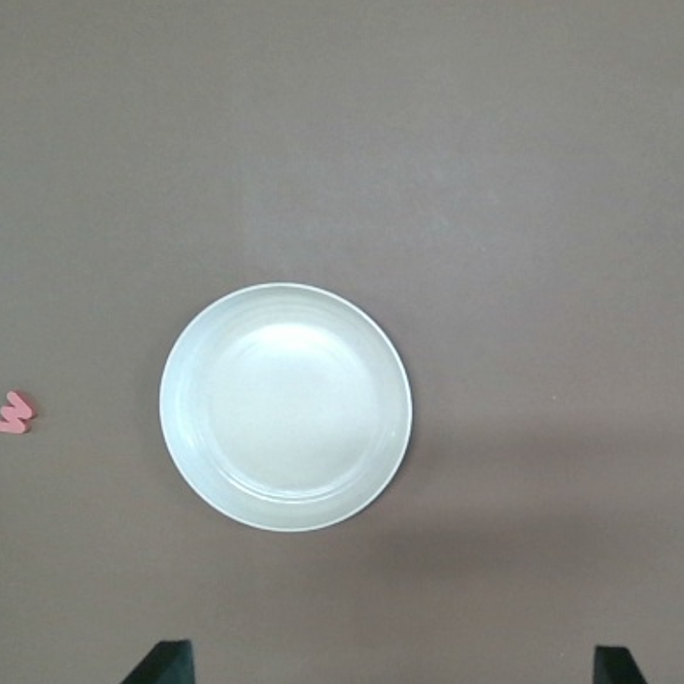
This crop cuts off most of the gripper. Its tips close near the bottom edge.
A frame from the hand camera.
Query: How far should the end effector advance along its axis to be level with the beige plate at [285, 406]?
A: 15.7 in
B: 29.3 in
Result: A
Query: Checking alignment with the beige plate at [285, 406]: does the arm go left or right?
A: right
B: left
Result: B
